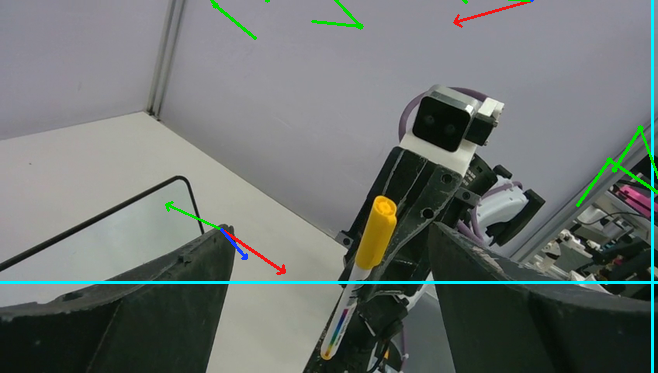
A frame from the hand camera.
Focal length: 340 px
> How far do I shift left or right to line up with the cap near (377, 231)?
right: 2.3 cm
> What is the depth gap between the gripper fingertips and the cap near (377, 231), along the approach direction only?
0.6 cm
